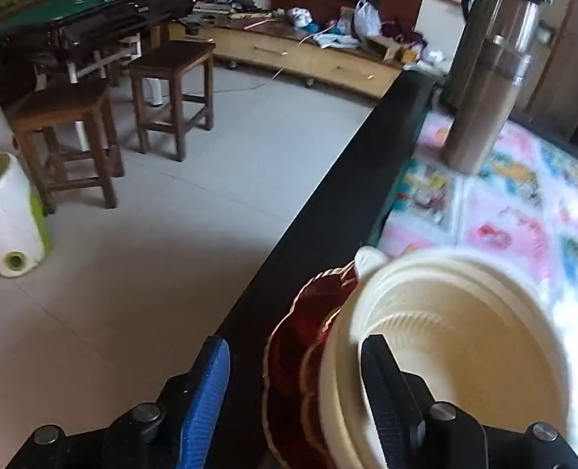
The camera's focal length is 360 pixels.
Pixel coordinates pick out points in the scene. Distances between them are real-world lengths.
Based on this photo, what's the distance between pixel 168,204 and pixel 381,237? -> 116 centimetres.
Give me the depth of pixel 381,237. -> 33 centimetres.
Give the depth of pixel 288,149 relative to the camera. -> 167 centimetres.
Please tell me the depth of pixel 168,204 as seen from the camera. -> 134 centimetres.
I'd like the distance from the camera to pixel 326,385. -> 12 centimetres.
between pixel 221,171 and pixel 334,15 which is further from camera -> Pixel 334,15.
